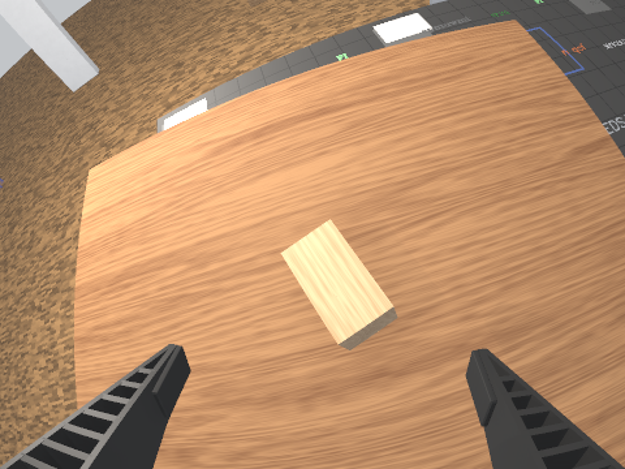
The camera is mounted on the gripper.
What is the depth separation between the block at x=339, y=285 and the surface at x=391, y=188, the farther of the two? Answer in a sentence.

The surface at x=391, y=188 is farther from the camera than the block at x=339, y=285 by 6.1 cm.

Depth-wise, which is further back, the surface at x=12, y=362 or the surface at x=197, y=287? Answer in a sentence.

Comparing how far the surface at x=12, y=362 and the surface at x=197, y=287 are from the camera, the farther is the surface at x=12, y=362.

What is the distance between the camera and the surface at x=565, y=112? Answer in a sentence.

In this image, the depth of the surface at x=565, y=112 is roughly 27.4 cm.

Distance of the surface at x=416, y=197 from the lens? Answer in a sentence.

Relative to the camera, the surface at x=416, y=197 sits at a depth of 28.4 cm.

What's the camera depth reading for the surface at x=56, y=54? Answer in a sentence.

The surface at x=56, y=54 lies at roughly 184.4 cm from the camera.

